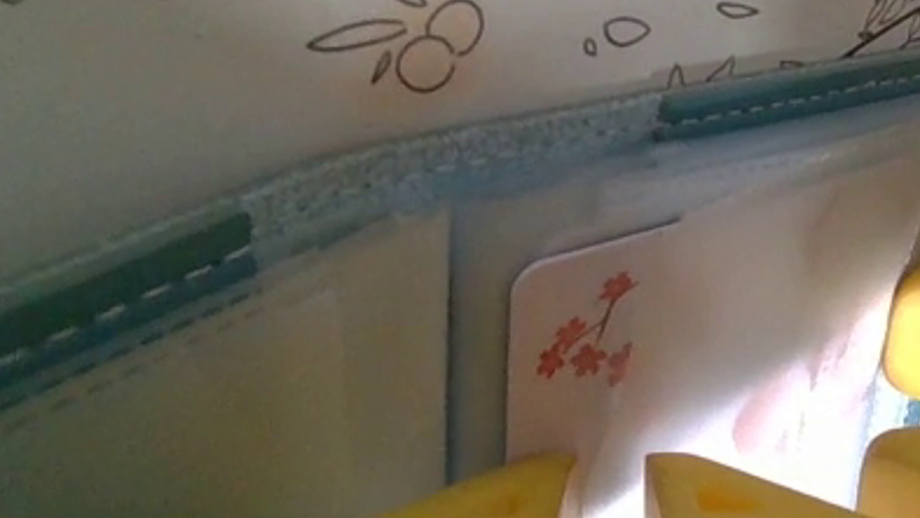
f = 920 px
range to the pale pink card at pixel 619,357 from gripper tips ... 1.5cm
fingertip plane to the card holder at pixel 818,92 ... 2.8cm
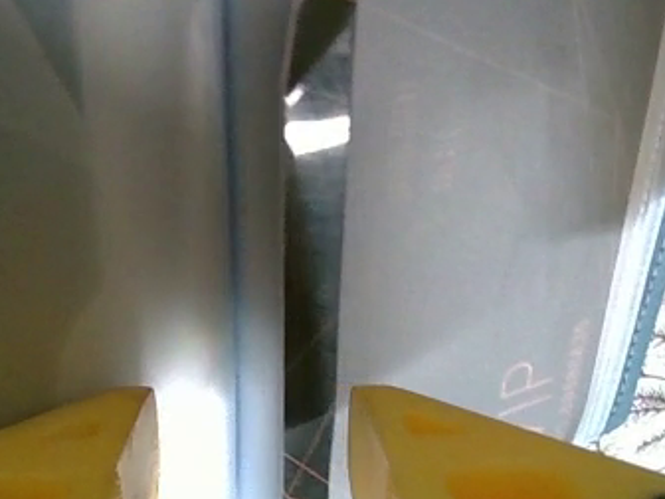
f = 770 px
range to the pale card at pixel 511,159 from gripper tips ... 4.5cm
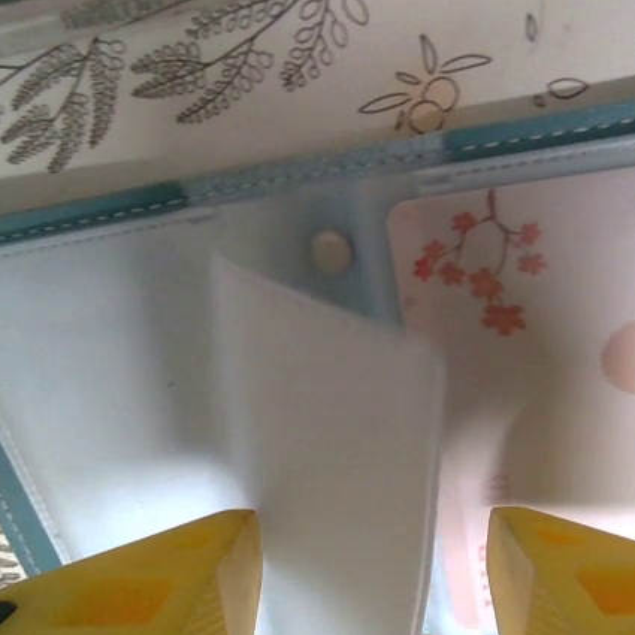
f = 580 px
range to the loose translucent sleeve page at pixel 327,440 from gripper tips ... 1.7cm
